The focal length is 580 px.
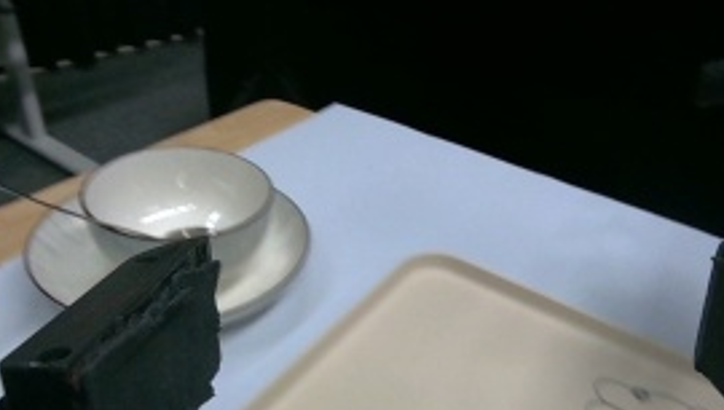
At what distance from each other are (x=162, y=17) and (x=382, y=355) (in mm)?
2571

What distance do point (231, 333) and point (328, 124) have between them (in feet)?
1.093

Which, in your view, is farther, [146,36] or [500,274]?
[146,36]

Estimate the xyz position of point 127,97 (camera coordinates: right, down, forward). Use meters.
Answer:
(-0.849, -0.386, 2.223)

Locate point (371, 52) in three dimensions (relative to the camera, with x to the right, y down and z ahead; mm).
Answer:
(27, -369, 1450)

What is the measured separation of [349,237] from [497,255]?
0.401 feet

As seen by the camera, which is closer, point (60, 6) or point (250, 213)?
point (250, 213)

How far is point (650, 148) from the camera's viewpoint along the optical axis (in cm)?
100.9

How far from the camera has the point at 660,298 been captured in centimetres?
43.7

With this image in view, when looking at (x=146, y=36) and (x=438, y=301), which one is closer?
(x=438, y=301)

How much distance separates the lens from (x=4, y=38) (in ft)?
5.390

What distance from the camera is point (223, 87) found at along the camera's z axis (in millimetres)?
1692

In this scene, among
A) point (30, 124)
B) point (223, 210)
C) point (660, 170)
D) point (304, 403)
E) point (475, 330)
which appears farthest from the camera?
point (30, 124)

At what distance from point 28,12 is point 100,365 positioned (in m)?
2.489

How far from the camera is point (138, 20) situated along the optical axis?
2.530 meters

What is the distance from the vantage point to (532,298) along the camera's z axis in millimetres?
414

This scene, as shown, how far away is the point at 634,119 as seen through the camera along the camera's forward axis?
1022 mm

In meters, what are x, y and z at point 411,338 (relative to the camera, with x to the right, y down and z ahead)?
(0.033, 0.089, 0.380)

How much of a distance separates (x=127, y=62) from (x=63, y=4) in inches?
12.37

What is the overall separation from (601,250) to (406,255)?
0.174 m

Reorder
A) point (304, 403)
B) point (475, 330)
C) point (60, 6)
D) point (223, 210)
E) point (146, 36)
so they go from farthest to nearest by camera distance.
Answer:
point (146, 36), point (60, 6), point (223, 210), point (475, 330), point (304, 403)

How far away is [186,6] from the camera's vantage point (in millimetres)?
2697

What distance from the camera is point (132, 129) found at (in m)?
2.012
